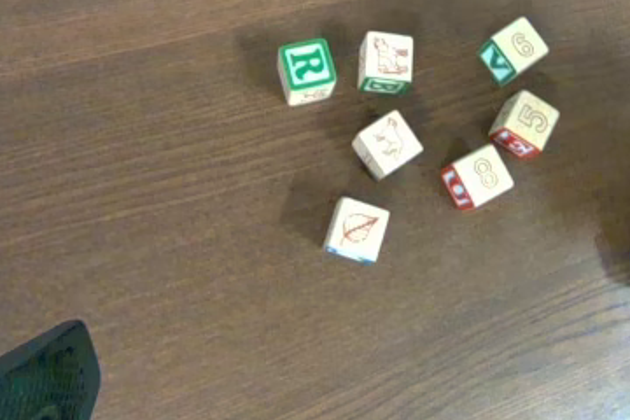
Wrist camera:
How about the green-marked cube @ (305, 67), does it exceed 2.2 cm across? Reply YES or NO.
YES
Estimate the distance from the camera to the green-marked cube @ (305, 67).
34.8 cm
